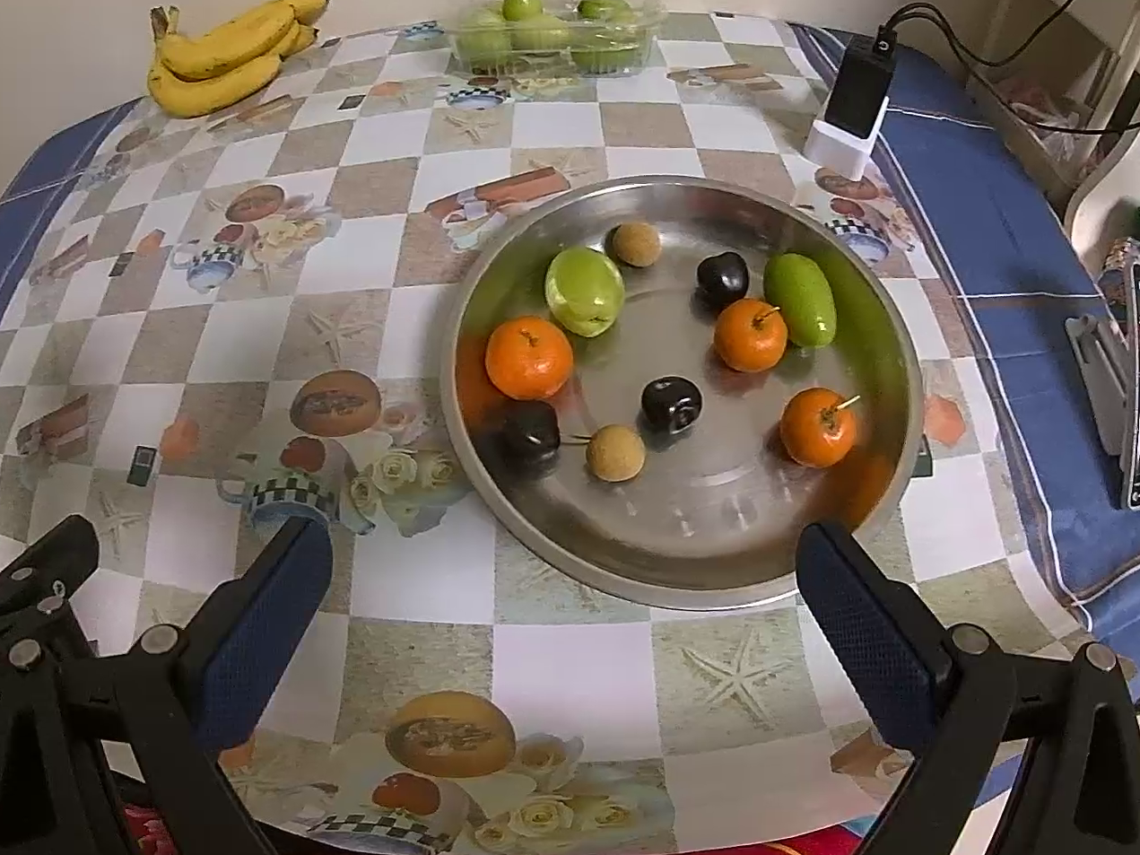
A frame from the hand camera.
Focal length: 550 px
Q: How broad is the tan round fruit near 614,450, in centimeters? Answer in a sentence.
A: Edge to edge, the tan round fruit near 614,450 spans 2.6 centimetres.
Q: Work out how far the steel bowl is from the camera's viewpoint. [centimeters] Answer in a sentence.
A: In this image, the depth of the steel bowl is roughly 23.7 centimetres.
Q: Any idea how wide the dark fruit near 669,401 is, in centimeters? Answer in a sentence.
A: Edge to edge, the dark fruit near 669,401 spans 2.8 centimetres.
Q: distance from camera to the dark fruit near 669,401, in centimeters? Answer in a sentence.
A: The dark fruit near 669,401 sits 24.7 centimetres from the camera.
